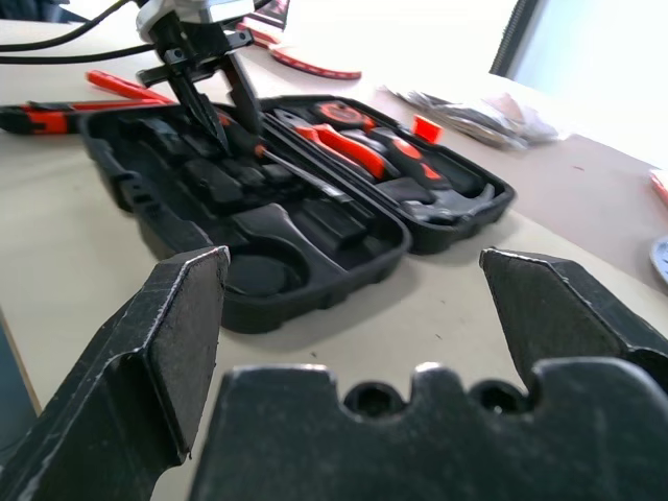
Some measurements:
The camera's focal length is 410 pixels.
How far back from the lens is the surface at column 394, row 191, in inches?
11.9 inches
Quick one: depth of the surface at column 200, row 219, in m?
0.243 metres
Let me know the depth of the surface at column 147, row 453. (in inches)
2.4 inches
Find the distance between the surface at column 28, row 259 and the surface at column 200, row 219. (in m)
0.092 metres
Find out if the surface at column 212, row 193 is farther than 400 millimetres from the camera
No
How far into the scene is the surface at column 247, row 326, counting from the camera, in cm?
20.4 centimetres
